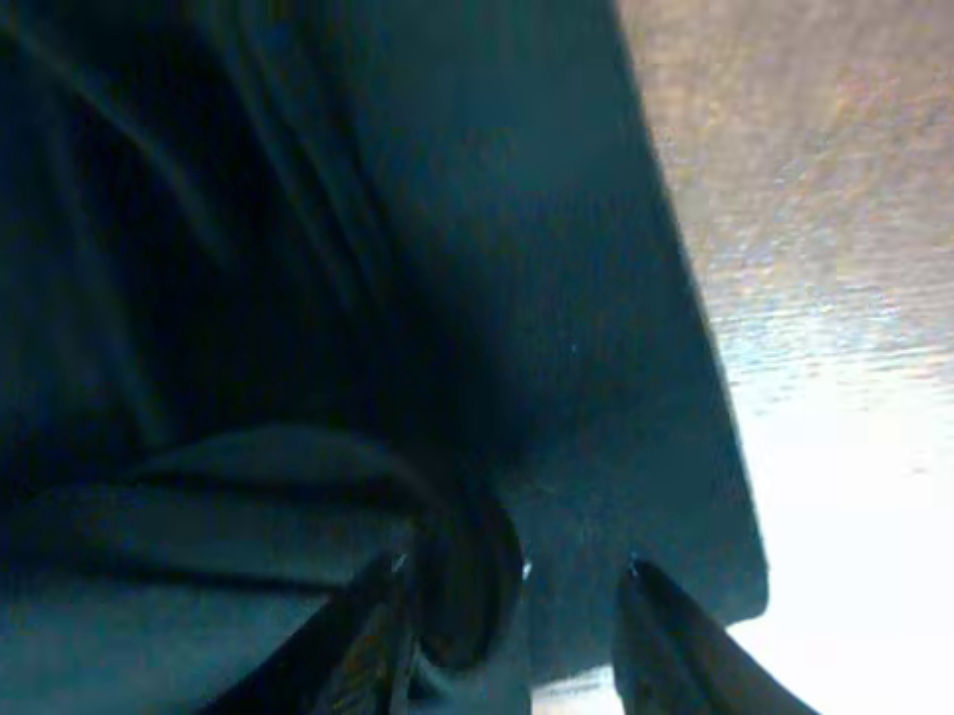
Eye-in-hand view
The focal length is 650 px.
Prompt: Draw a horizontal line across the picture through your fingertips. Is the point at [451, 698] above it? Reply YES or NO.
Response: NO

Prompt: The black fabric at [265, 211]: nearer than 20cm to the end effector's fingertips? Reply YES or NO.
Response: YES

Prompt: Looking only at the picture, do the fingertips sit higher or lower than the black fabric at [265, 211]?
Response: lower

